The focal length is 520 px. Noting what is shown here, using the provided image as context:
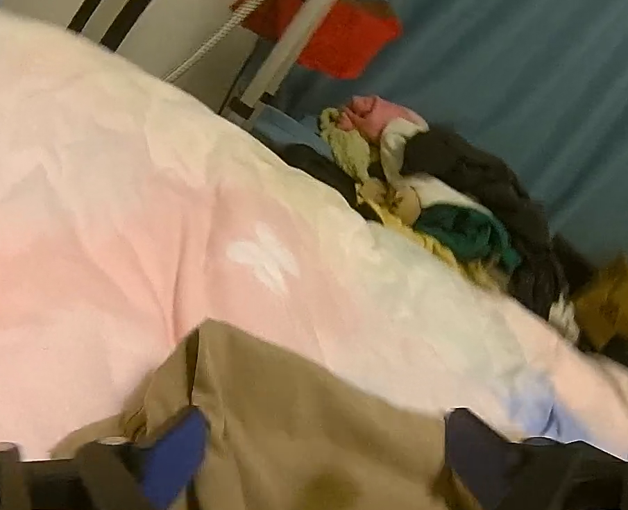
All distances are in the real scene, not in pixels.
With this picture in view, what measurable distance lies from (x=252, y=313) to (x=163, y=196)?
0.355 feet

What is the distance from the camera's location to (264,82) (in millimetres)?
962

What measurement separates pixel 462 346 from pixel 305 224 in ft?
0.607

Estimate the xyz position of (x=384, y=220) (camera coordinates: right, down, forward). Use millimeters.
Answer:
(155, -78, 1145)

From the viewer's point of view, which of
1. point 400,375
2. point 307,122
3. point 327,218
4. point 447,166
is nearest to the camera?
point 400,375

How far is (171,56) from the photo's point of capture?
1455 millimetres

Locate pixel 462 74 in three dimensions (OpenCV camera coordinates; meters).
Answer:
(0.439, -0.547, 1.445)

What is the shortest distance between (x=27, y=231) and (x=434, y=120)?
1427 millimetres

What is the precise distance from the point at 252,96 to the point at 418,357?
724 millimetres

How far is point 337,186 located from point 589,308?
3.327 feet

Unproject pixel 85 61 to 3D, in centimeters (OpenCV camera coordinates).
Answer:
(-20.3, -17.5, 40.7)

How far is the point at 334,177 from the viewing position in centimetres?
120.8

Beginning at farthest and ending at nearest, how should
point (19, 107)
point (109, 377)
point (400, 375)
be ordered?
point (400, 375), point (19, 107), point (109, 377)

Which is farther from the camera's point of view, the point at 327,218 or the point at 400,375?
the point at 327,218

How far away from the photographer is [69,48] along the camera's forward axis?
1.331ft

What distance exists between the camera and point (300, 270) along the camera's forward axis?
1.252 feet

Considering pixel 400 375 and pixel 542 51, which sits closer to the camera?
pixel 400 375

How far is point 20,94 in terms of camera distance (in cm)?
31.3

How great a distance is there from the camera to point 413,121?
1.309 m

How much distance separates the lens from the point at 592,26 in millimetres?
1338

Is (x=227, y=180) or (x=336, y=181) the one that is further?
(x=336, y=181)

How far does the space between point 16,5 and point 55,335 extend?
1.676 m

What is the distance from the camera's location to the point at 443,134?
117.8 cm
